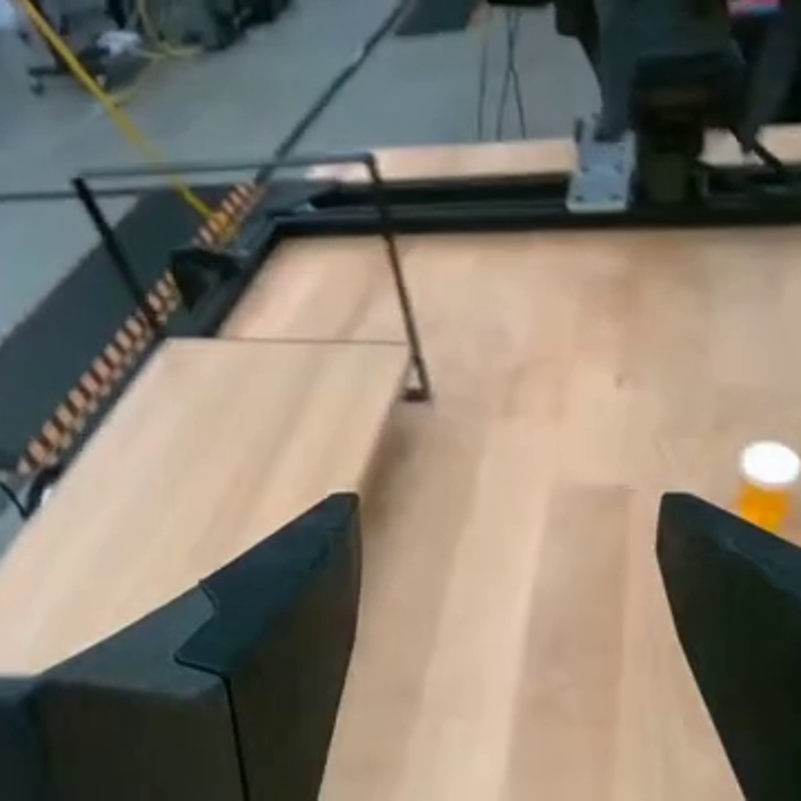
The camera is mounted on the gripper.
How far should I advance the hand so its fingertips are level with the white cap @ [768, 457]?
Options: 122.1cm | 69.2cm | 39.2cm | 22.2cm
-> 22.2cm
Lateral shift needed to align the end effector with the white cap @ [768, 457]?
Options: right 14.8cm | left 14.8cm
-> right 14.8cm
